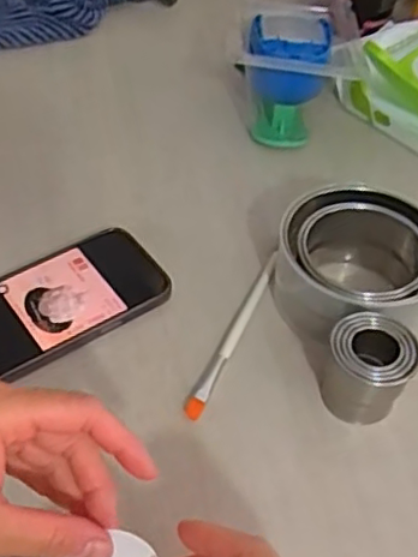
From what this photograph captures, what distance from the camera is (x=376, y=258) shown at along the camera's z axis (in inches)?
20.91

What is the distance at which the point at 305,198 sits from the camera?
518 millimetres

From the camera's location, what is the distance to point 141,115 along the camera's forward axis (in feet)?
2.18

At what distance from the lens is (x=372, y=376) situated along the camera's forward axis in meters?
0.42

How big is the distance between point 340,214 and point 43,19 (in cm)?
38.1

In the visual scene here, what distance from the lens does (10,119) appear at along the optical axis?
64.7cm

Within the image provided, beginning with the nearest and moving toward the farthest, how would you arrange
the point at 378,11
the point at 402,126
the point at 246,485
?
the point at 246,485, the point at 402,126, the point at 378,11

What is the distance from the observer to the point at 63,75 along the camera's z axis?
69.5 cm

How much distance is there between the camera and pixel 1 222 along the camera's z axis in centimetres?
55.7

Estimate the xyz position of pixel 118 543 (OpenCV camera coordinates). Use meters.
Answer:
(-0.043, 0.125, 0.325)

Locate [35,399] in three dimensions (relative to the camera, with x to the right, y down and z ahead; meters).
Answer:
(-0.075, 0.052, 0.305)

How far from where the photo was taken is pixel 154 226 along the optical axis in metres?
0.57

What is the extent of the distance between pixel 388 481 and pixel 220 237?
22.8cm

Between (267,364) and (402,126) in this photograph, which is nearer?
(267,364)

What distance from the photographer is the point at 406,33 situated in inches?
26.71

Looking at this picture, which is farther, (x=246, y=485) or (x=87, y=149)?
(x=87, y=149)

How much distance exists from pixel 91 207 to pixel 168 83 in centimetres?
17.2

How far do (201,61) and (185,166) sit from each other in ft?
0.44

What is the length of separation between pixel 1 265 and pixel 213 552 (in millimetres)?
292

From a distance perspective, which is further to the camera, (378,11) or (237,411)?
(378,11)

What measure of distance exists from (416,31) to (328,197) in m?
0.25

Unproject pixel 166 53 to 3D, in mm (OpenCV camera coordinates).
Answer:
(-41, -210, 711)

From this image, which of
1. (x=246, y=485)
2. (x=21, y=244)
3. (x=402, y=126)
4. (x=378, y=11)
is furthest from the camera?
(x=378, y=11)
